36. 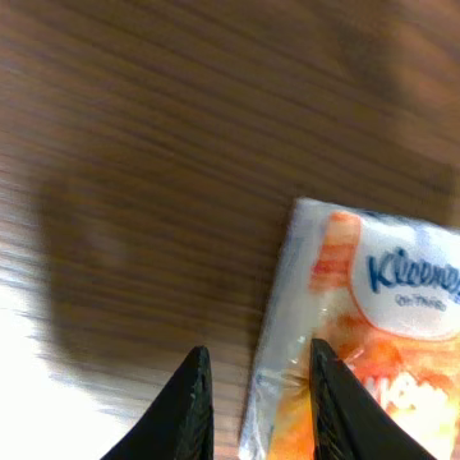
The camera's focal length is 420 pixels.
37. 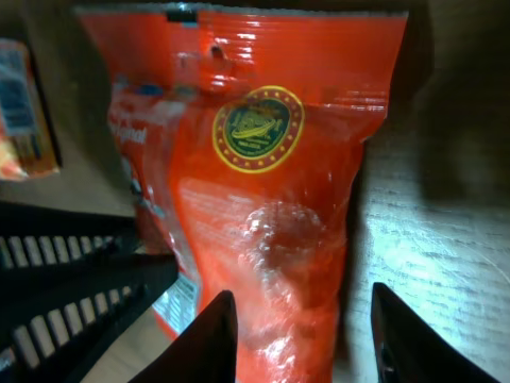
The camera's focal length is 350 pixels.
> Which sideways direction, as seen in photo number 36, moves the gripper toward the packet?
right
